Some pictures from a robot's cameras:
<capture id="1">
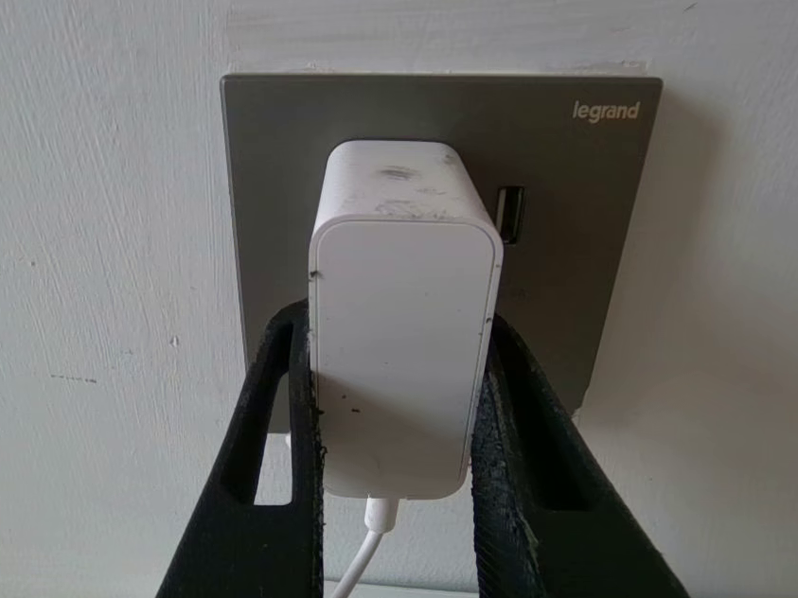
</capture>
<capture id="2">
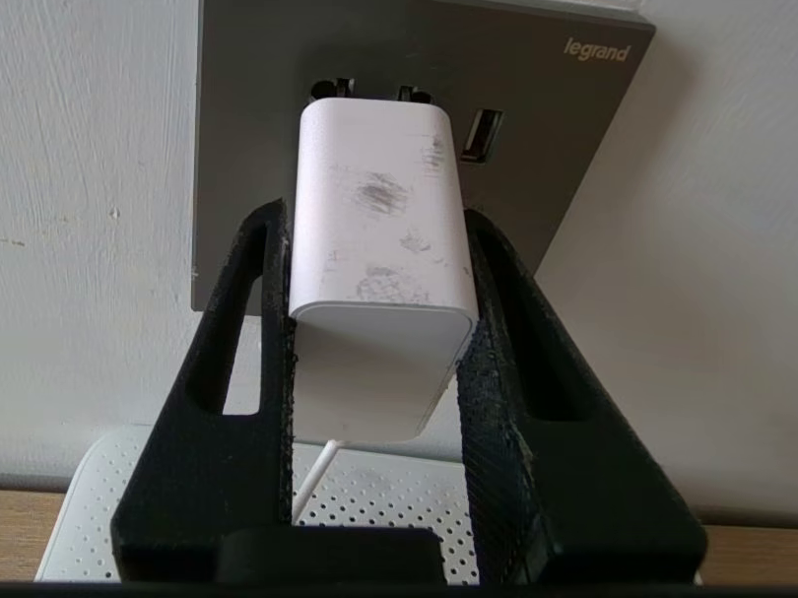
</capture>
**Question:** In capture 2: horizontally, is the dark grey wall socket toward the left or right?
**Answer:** Left

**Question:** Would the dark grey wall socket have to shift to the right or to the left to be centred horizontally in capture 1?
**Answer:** Left

